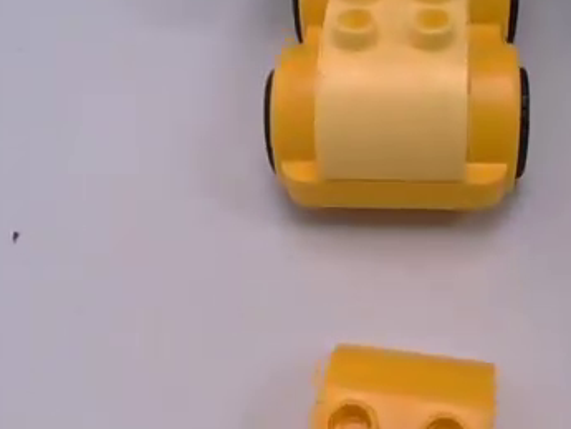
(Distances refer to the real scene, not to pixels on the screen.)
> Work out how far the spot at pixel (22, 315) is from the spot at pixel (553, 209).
It comes to 13.0 cm.
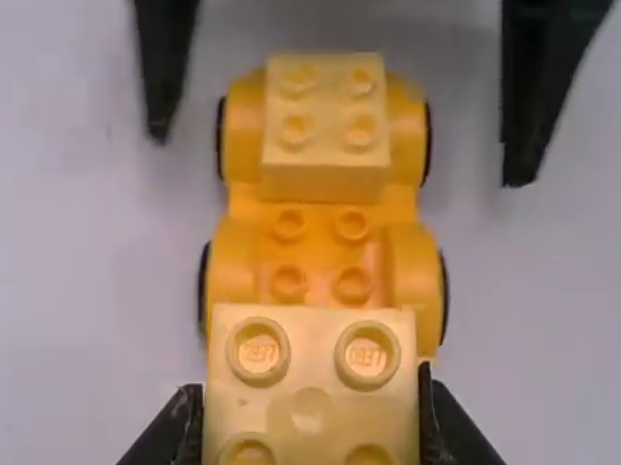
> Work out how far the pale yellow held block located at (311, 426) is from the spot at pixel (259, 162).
It comes to 8.3 cm.
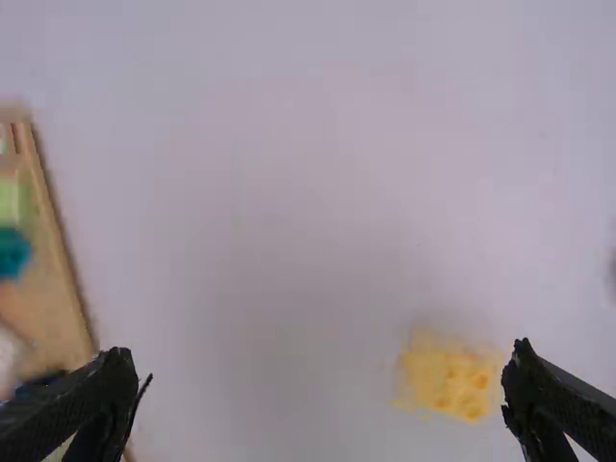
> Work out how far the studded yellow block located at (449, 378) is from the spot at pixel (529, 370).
It comes to 12.5 cm.
